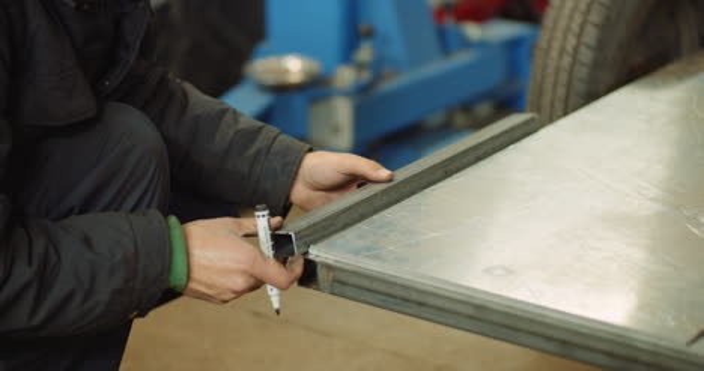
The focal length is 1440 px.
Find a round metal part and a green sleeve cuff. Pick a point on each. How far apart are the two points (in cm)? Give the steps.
Round metal part: at (285, 71), depth: about 303.5 cm
Green sleeve cuff: at (178, 256), depth: about 167.1 cm
Offset in the image plane: about 32.8 cm
Depth offset = 303.5 - 167.1 = 136.4 cm
Total distance = sqrt(offset in the image plane^2 + depth offset^2) = sqrt(32.8^2 + 136.4^2) = 140.3 cm
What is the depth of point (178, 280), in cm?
167.8
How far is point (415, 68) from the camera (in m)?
3.264
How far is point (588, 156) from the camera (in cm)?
184.8
